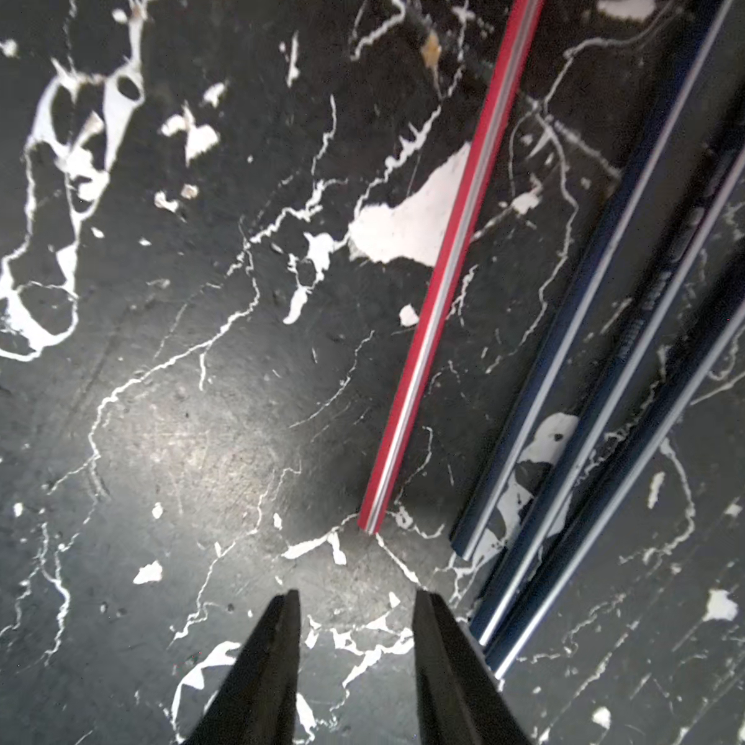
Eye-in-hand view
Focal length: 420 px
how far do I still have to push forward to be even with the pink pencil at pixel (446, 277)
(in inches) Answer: About 2.1in along the axis.
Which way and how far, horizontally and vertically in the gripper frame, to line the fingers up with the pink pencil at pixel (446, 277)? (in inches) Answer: Move the gripper 0.9in right and 2.3in up.
